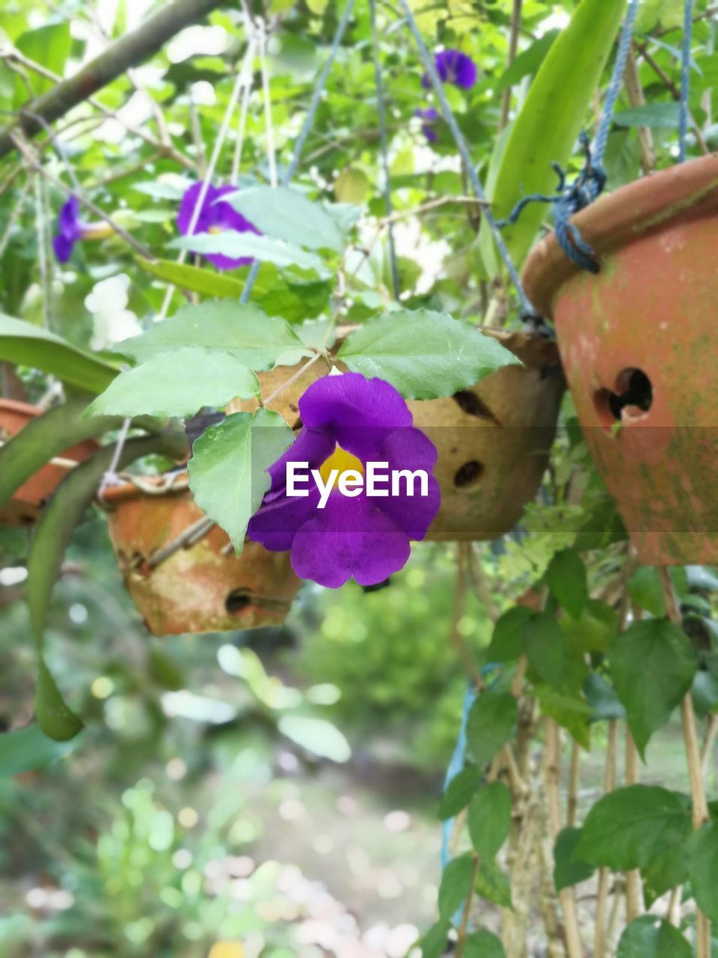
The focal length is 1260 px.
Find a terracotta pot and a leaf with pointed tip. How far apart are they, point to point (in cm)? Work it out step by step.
Terracotta pot: pixel (476, 437), depth ≈ 62.8 cm
Leaf with pointed tip: pixel (175, 387), depth ≈ 43.3 cm
Gap in the image plane ≈ 12.1 cm
Depth gap = 62.8 − 43.3 = 19.5 cm
Straight-line distance = √(gap in the image plane² + depth gap²) = √(12.1² + 19.5²) = 22.9 cm
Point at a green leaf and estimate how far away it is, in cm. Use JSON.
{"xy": [221, 334], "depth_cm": 47.9}
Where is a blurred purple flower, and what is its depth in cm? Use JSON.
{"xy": [361, 519], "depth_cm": 45.9}
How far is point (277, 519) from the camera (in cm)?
44.9
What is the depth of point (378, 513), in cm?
46.2
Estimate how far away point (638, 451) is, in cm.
55.9
